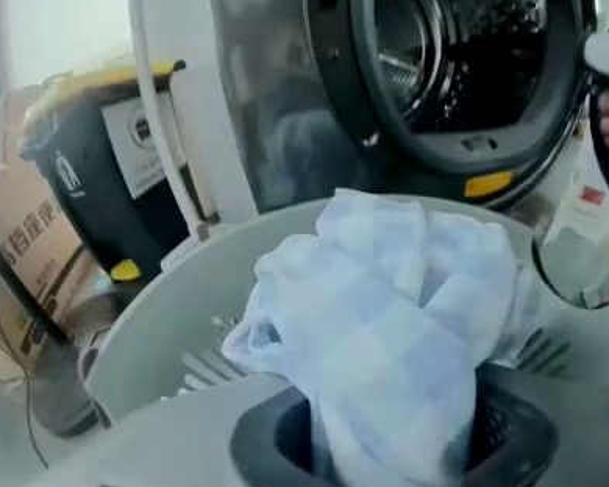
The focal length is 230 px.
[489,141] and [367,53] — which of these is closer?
[367,53]

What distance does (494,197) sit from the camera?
269mm

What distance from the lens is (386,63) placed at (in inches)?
20.54

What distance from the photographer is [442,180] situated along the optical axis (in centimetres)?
24.1

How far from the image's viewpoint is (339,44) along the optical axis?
0.493 feet

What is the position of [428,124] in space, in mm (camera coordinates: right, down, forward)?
(363, -376, 604)

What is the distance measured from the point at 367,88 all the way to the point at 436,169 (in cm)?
12.4

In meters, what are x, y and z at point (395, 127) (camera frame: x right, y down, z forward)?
(0.080, -0.110, 0.194)

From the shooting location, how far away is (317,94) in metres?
0.171

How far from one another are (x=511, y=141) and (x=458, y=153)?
12.4 centimetres

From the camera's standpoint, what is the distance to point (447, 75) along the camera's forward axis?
51.5 centimetres

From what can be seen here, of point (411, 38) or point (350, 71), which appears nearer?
point (350, 71)

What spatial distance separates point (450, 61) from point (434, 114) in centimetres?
17.2

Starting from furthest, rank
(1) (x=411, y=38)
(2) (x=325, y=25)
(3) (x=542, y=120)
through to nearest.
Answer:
(1) (x=411, y=38)
(3) (x=542, y=120)
(2) (x=325, y=25)

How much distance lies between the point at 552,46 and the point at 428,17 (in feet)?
1.291

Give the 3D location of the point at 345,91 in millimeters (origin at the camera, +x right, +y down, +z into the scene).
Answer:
(28, -125, 172)

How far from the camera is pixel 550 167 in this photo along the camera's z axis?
0.244 m

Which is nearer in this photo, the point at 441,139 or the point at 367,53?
the point at 367,53

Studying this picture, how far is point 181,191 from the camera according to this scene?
0.514 metres

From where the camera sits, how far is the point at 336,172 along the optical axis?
21.4cm

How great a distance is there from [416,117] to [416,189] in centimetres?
52.1

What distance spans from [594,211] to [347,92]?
900 millimetres

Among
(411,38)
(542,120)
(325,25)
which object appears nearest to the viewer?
(325,25)
